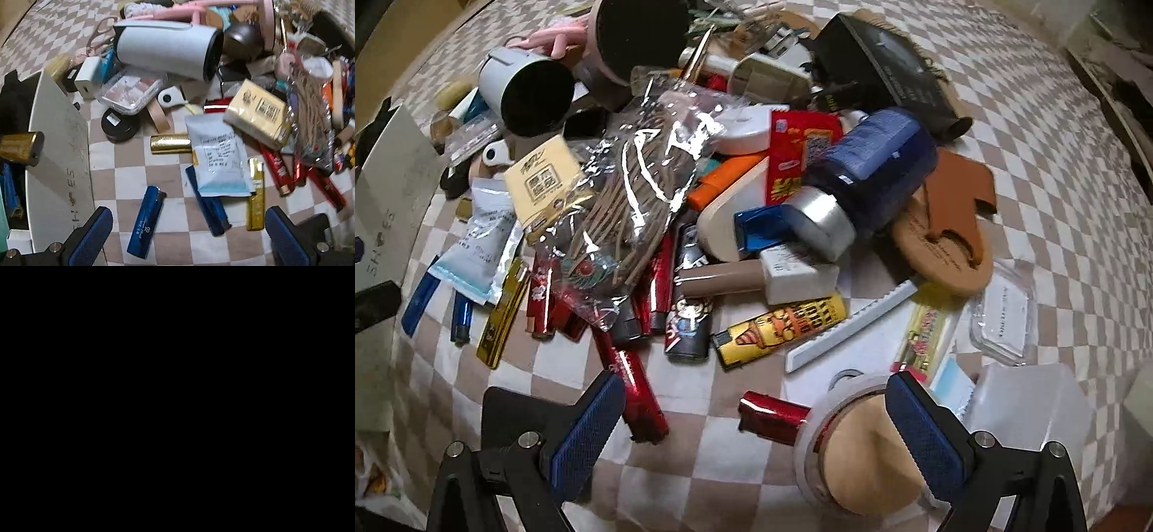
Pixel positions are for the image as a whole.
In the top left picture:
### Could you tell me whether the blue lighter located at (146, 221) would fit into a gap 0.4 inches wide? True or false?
False

